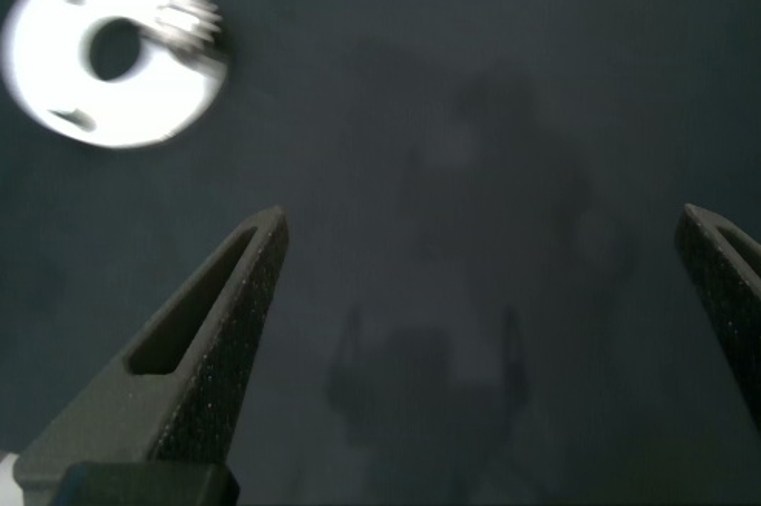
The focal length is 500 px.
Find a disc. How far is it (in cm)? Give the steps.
Pixel: (50, 80)
Edges: (0, 57), (221, 57)
Size in the image = 221 - 0 = 221 px
True size ≈ 15.2 cm
Depth = focal length × true size / size in the image = 500 × 15.2 / 221 = 34.4 cm
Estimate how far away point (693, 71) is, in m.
0.383
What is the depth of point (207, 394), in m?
0.081
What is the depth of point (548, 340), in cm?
35.1
